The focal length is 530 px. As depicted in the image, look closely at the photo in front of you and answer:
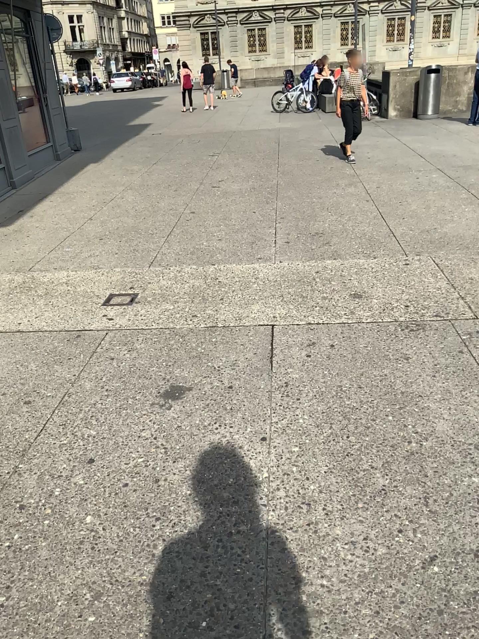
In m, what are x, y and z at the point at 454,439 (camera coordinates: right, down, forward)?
(0.94, 0.55, 2.32)

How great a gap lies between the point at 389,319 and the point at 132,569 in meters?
2.29

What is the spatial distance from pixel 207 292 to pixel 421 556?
8.88 ft

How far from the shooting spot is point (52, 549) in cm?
192

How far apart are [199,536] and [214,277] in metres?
2.74

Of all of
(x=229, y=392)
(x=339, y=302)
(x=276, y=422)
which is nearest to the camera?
(x=276, y=422)

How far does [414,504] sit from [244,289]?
7.90 feet

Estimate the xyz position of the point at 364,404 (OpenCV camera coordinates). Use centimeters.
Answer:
(62, 45, 261)

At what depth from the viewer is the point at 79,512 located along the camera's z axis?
2.08m

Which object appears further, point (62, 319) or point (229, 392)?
point (62, 319)

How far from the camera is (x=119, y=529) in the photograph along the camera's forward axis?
78.0 inches

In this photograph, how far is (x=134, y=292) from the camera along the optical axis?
427 centimetres

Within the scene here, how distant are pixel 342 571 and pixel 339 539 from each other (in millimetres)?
135

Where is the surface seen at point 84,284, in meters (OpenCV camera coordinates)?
(-1.30, -0.24, 4.50)

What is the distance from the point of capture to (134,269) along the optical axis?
15.5ft

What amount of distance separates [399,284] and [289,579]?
2710 millimetres

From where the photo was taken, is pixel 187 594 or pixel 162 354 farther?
pixel 162 354

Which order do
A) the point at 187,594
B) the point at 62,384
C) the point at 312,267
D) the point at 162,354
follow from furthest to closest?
1. the point at 312,267
2. the point at 162,354
3. the point at 62,384
4. the point at 187,594

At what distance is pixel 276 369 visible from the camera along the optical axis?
9.79 ft

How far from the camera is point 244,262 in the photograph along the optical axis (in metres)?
4.66

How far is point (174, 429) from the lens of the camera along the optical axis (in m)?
2.54

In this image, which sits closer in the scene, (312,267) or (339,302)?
(339,302)

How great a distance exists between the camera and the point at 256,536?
1.91m
